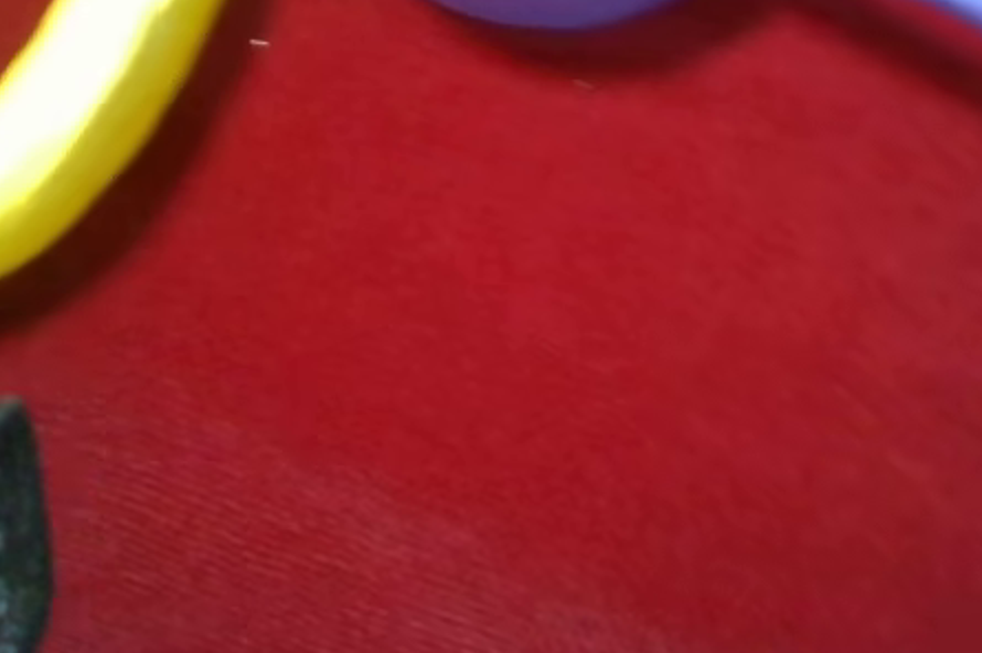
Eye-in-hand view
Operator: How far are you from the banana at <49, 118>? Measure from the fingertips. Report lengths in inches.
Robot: 10.5 inches
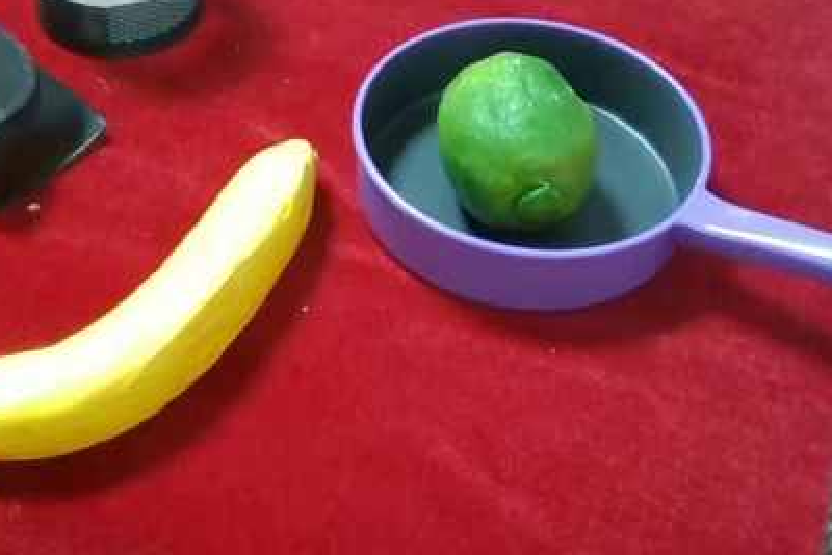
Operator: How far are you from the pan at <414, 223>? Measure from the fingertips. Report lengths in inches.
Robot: 14.6 inches
